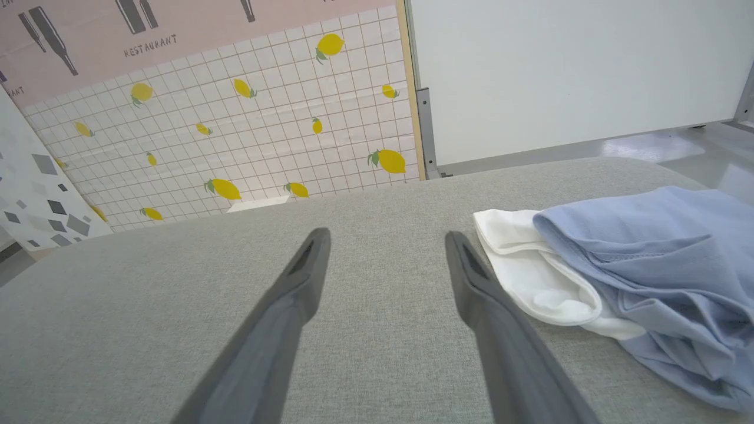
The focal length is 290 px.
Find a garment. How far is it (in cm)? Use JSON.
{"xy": [554, 295], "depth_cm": 21.9}
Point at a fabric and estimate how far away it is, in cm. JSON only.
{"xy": [658, 245], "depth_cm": 19.2}
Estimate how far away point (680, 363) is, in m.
0.16
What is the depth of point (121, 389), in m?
0.23
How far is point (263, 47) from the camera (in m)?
0.79
